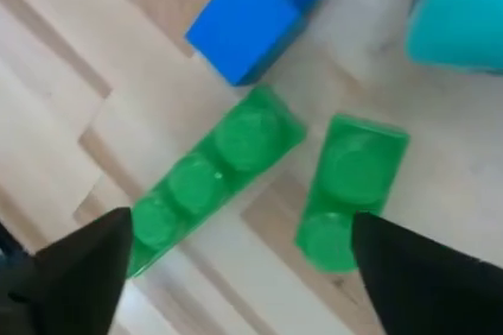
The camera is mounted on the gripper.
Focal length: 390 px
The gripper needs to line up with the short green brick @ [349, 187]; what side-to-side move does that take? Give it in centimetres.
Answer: 4.3 centimetres to the right.
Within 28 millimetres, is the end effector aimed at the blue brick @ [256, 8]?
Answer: No.
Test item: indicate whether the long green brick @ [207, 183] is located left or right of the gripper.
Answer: Left.
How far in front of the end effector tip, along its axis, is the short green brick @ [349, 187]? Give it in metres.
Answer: 0.035 metres.
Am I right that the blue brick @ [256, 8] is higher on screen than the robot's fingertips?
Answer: Yes.
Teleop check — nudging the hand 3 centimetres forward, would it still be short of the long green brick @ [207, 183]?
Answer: Yes.
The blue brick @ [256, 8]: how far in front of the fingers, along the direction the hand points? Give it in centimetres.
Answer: 6.3 centimetres.
